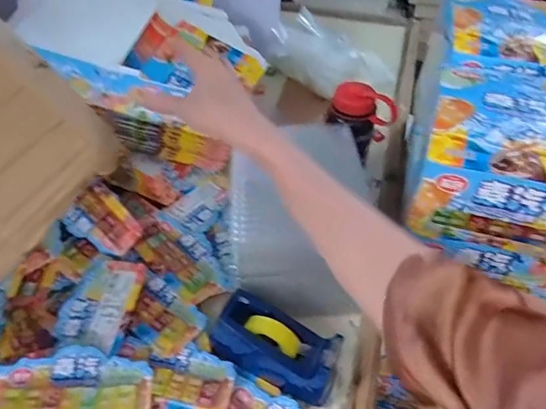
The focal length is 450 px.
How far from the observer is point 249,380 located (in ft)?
1.57

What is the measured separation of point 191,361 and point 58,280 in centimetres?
21.0

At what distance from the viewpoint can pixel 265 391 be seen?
1.550ft

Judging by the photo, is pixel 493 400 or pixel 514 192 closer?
pixel 493 400

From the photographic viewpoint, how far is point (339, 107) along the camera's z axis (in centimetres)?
57.7

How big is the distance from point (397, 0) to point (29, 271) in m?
2.04

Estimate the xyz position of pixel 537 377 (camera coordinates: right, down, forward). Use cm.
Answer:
(15.4, 10.1, 26.0)

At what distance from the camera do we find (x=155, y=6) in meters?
0.75

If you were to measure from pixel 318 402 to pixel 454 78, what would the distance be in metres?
0.38

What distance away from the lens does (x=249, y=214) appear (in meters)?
0.47

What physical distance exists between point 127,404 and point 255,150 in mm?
273

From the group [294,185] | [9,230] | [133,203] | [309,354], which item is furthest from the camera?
[133,203]

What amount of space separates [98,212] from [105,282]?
0.08 m

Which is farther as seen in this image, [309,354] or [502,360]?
[309,354]

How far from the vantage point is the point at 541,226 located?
39.4cm

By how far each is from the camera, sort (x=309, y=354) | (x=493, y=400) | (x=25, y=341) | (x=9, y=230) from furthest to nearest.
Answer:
(x=25, y=341)
(x=309, y=354)
(x=9, y=230)
(x=493, y=400)

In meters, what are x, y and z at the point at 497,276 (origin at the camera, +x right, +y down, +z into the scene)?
(0.228, 0.073, 0.452)

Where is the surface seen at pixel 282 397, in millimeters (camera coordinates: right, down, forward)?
(10, 202, 465)

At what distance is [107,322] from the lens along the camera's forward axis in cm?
48.2

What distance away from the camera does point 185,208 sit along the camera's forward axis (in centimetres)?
63.3

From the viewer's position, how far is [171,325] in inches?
19.39

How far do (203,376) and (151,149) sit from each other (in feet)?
0.95

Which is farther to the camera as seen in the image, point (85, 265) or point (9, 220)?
point (85, 265)
